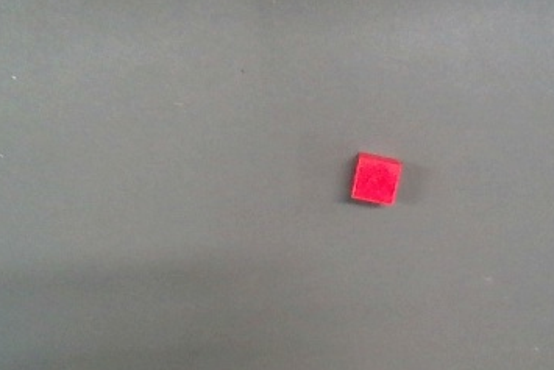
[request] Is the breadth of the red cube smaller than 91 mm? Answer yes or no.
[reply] yes
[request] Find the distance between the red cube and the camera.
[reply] about 518 mm
